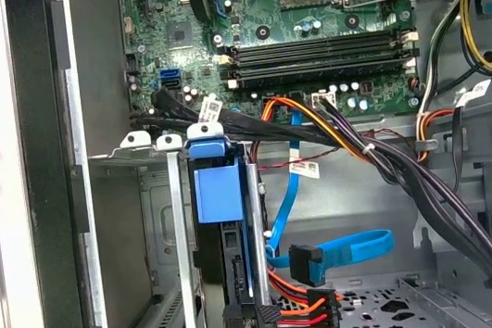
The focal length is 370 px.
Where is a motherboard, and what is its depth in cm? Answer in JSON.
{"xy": [245, 29], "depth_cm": 31.4}
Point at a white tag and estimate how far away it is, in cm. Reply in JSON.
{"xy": [303, 168], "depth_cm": 26.9}
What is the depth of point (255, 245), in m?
0.188
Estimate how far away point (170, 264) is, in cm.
33.6
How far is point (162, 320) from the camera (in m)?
0.258
